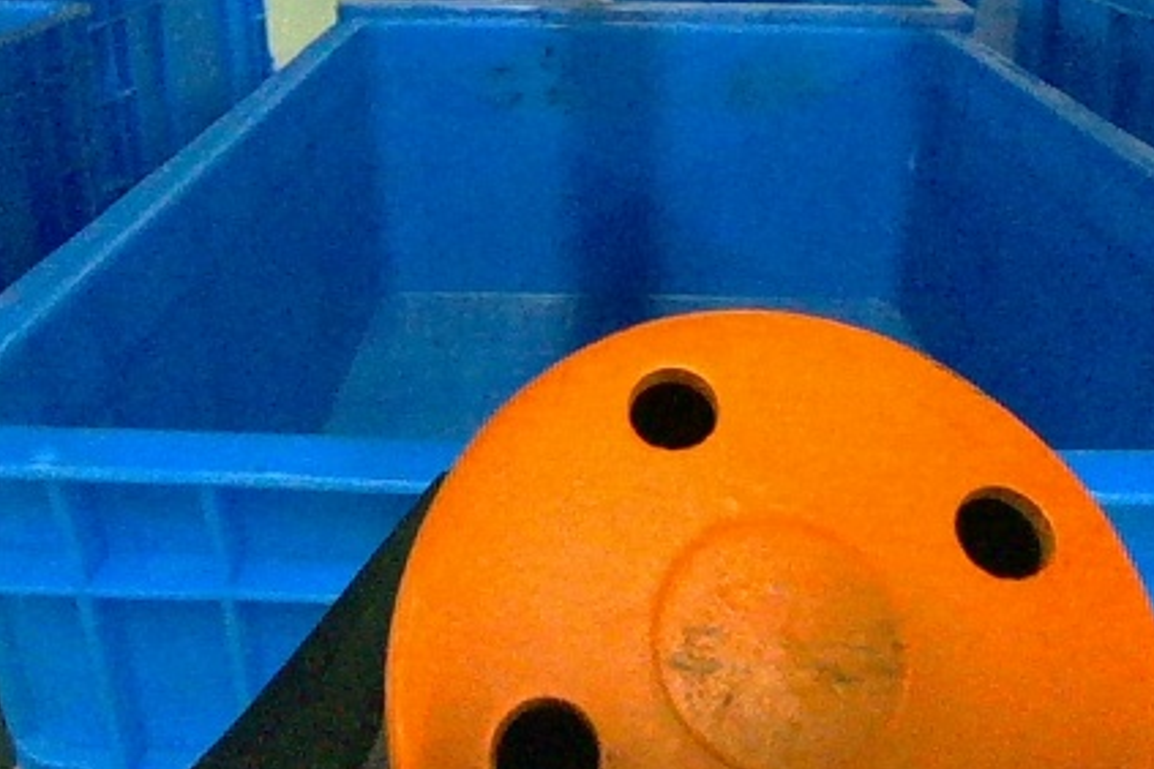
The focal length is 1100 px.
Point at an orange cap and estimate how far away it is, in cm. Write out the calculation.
Location: (765, 612)
Opposite edges: (399, 599), (1147, 599)
Apparent size = 1147 - 399 = 748 px
Real size ~ 4.6 cm
Depth = focal length * real size / apparent size = 1100 * 4.6 / 748 = 6.8 cm
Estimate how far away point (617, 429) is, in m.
0.07
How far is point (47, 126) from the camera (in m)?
0.58
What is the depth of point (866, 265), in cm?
61.5
